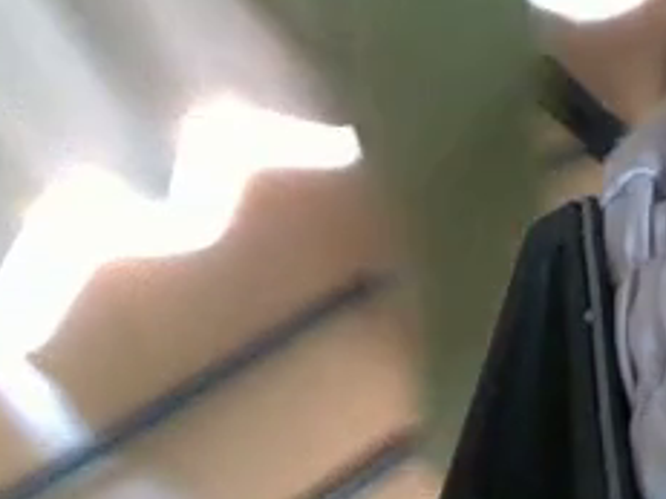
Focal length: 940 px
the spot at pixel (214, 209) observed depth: 67.0 centimeters.
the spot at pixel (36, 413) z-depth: 78.3 centimeters.
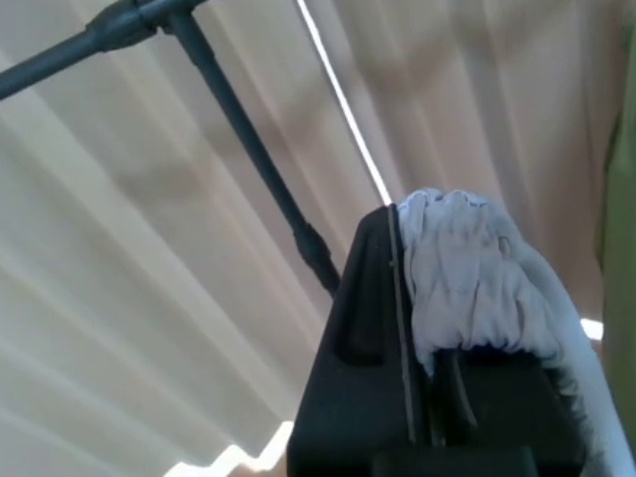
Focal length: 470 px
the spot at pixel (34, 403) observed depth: 87.2 centimeters.
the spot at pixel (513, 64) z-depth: 60.6 centimeters.
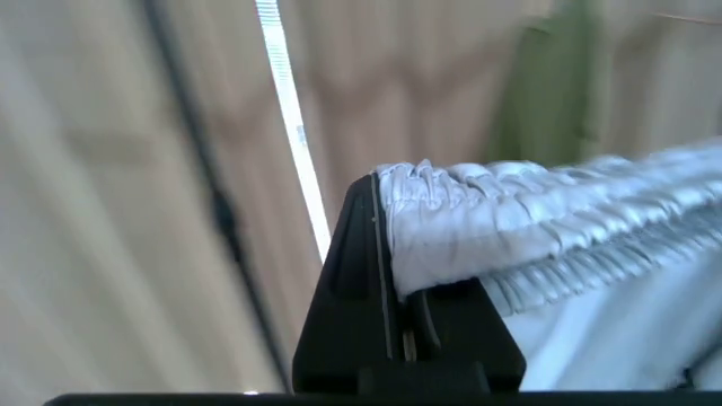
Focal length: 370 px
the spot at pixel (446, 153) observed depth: 72.8 centimeters.
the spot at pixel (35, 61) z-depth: 43.8 centimeters.
